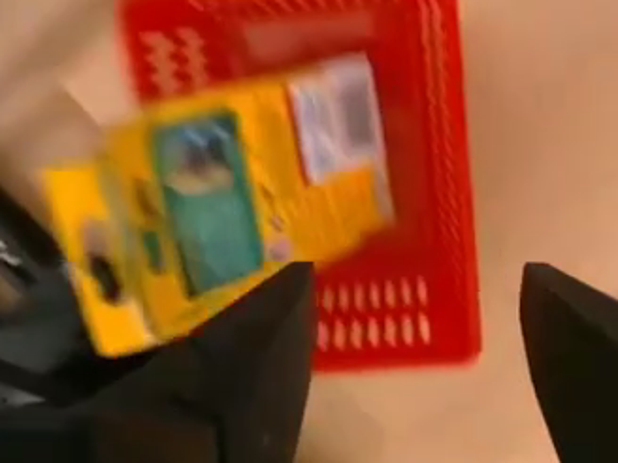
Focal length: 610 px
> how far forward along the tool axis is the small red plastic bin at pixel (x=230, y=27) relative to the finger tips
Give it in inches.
5.8 inches
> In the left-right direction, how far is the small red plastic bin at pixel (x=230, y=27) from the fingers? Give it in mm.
61 millimetres left
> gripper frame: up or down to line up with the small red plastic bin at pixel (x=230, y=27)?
up
